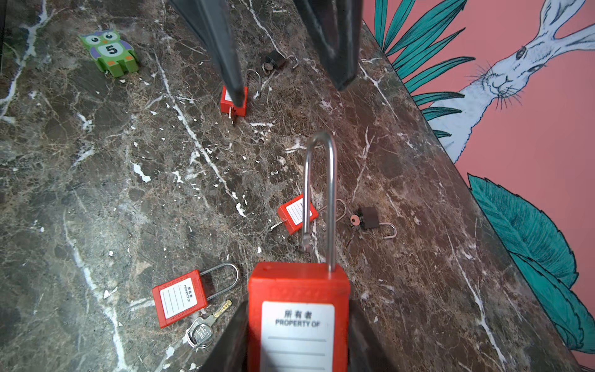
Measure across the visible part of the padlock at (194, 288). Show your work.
Physical size ≈ 3.8 cm
Endpoints: (188, 273), (203, 307)
Size in the image = √((203 - 188)² + (307 - 273)²) = 37 px
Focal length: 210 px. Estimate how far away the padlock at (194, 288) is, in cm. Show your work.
Depth = focal length × physical size / size in the image = 210 × 3.8 / 37 = 21.6 cm
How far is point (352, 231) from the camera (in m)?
0.328
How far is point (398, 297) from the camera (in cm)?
30.9
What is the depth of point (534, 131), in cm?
36.8
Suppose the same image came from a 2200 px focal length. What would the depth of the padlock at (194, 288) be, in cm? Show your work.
Depth = focal length × physical size / size in the image = 2200 × 3.8 / 37 = 225.9 cm
